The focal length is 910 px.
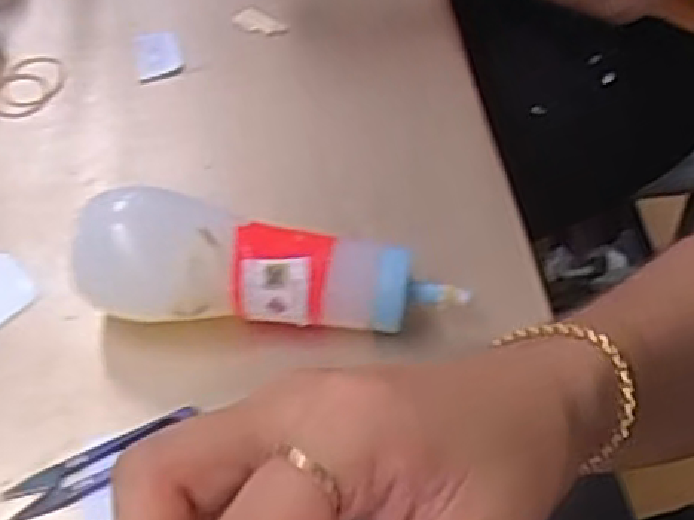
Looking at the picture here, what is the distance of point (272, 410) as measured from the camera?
0.207 meters

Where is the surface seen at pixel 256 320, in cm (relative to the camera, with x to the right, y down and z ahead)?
(-4.9, 3.2, 48.9)

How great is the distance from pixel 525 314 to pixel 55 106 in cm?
35.3

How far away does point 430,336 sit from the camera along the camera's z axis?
1.641 ft

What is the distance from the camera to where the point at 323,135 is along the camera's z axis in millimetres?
603

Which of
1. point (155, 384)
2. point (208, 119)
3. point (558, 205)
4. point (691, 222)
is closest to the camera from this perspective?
point (155, 384)

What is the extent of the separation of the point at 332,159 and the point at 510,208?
0.393 ft

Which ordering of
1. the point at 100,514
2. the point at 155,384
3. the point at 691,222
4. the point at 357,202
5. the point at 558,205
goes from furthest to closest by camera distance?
1. the point at 691,222
2. the point at 558,205
3. the point at 357,202
4. the point at 155,384
5. the point at 100,514

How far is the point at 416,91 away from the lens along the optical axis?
0.629 metres

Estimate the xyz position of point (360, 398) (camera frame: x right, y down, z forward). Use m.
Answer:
(0.003, 0.031, 0.202)

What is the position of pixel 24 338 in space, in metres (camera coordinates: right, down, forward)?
(-0.182, 0.044, 0.506)

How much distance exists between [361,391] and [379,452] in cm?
1.5

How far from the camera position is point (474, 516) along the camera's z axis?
207 mm

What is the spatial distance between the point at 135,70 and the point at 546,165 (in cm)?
34.9

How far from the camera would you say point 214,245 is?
0.461 m

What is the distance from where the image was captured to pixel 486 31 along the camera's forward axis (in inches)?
28.27

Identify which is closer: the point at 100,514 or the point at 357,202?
the point at 100,514

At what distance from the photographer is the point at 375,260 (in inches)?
18.89

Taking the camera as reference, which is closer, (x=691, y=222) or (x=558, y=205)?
(x=558, y=205)

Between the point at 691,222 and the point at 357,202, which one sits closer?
the point at 357,202

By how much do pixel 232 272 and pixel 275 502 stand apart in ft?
0.978

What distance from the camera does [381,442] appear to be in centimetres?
19.6

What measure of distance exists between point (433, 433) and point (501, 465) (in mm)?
23
